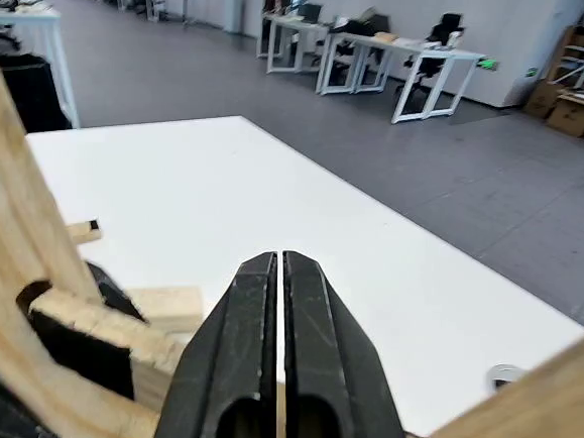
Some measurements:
1. Not the pixel distance, the real one: how far is the surface at column 248, row 274 from the surface at column 140, row 356 (cm)?
Just about 4.6 cm.
2. Estimate how far the surface at column 560, row 331 lies from the surface at column 152, row 351 in the physical scene. Report lengths in cm.
I get 37.9 cm.
3. Along the viewing direction, how far away is the surface at column 248, row 274 (cm)?
Approximately 7.7 cm.
4. From this vantage point, how far off is the surface at column 152, row 351 (cm)?
Roughly 9.1 cm.
